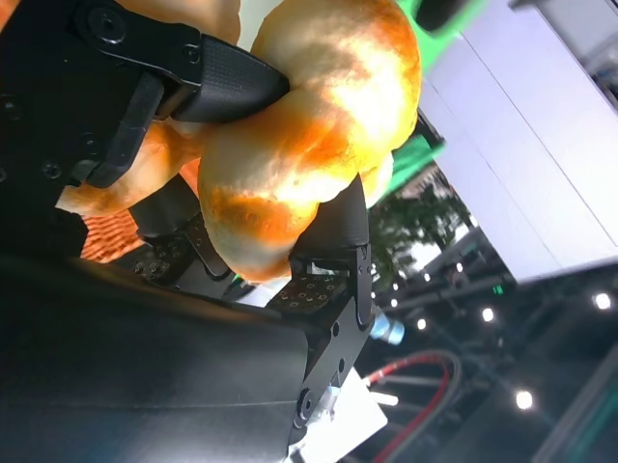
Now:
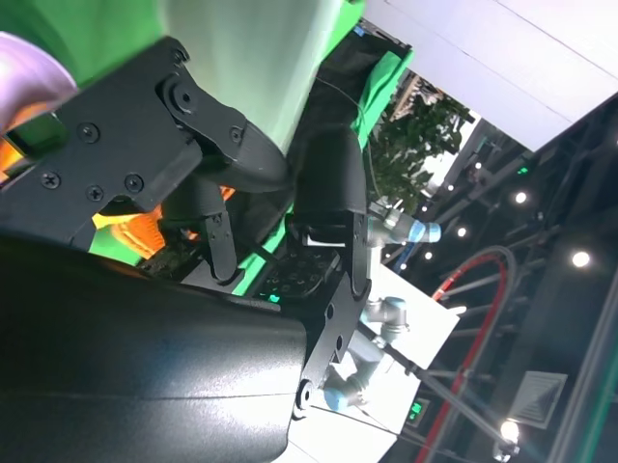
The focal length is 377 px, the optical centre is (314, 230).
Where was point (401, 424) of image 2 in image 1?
out of view
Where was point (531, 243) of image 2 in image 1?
[482, 363]
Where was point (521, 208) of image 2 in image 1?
[485, 325]
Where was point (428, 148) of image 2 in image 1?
[420, 233]
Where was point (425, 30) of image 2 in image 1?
[460, 128]
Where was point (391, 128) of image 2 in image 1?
[394, 202]
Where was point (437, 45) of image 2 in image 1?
[466, 146]
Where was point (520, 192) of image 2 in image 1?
[489, 308]
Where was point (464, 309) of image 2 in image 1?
[396, 401]
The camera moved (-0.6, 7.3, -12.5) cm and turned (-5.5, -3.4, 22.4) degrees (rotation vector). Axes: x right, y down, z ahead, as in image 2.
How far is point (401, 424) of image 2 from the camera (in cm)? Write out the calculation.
Match in image 1: out of view, so can't triangulate
Depth by eye ≈ 193.2 cm
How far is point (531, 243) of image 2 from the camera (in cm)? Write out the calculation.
Match in image 1: (482, 363)
Lens distortion: small
Without the rotation = (482, 363) rotated by (5.5, 3.4, -22.4) degrees = (537, 250)
Parallax in y = 250 - 243 = 7 px, too small to triangulate
Depth by eye ≈ 436.0 cm
